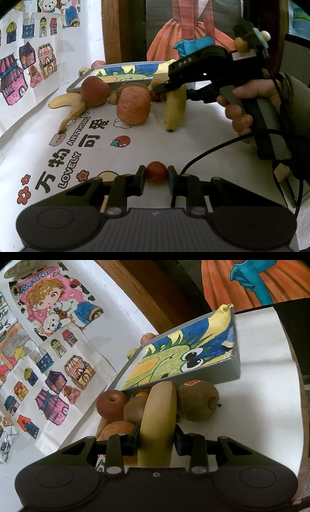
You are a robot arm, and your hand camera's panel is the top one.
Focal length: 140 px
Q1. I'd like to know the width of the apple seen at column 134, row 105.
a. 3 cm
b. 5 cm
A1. b. 5 cm

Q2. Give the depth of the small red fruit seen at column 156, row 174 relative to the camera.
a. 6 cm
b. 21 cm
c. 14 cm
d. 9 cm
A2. c. 14 cm

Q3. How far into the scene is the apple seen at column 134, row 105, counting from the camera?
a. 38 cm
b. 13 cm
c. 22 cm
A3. c. 22 cm

